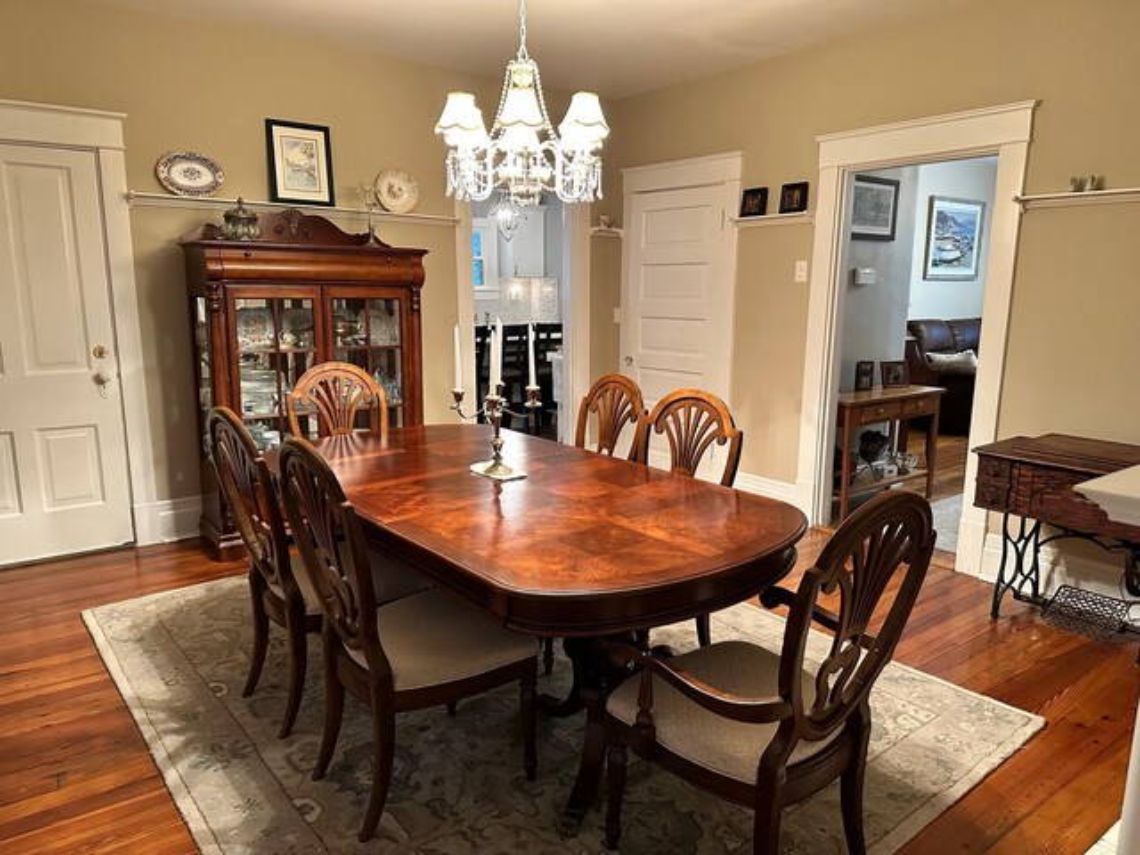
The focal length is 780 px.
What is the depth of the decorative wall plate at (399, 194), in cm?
452.0
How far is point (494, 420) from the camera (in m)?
2.51
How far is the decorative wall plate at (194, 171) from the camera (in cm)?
389.1
